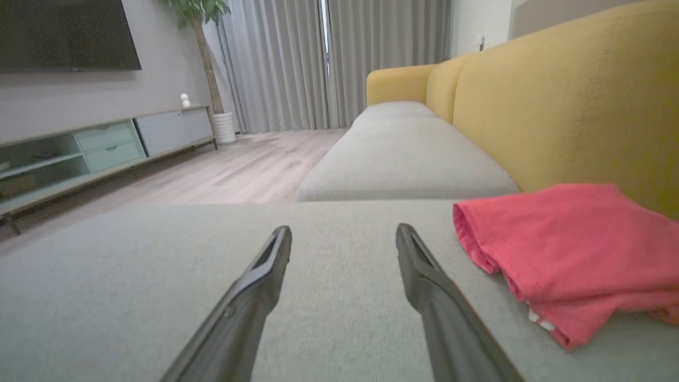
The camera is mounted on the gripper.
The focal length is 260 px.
Prompt: How far do you reckon the spot at (522,325) is from the spot at (289,60)? [m] Digits only.
Response: 3.96

Prompt: If you measured straight from the spot at (603,192) to the spot at (435,115) with a ruler, what would you get? [m] Digits only.
Response: 1.55

Prompt: Give the depth of the spot at (603,192) relative to the camera. [m] Digits only.
Response: 0.27

Prompt: Of the spot at (104,24) and the spot at (435,115), which is a longer way from the camera?
Response: spot at (104,24)

Prompt: Check which of the spot at (578,231) and the spot at (84,170) is farther from the camera.
Response: spot at (84,170)

Prompt: Which of the spot at (289,60) and the spot at (522,325) is at the front, depth-wise?
Response: spot at (522,325)

Prompt: what's the real distance the spot at (104,24) to the spot at (84,170)
[m] Digits only.
Response: 1.25

